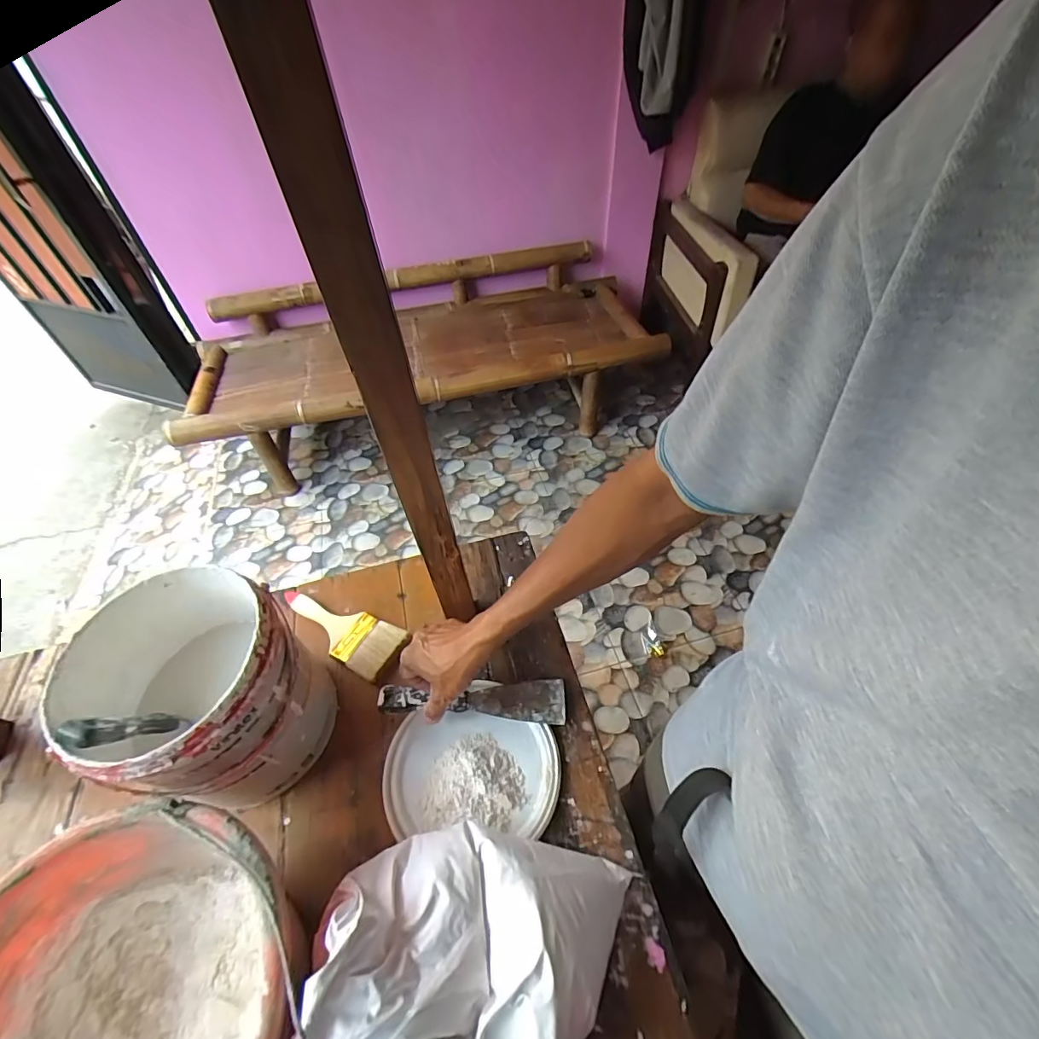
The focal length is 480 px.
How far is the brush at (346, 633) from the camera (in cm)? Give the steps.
Edge pixels: (284, 594), (402, 646)
Real span parallel to the image plane ~ 16.4 cm
Span in the image = sqrt((402 - 284)**2 + (646 - 594)**2) = 129 px
Depth = focal length * real span / span in the image = 480 * 16.4 / 129 = 61.0 cm
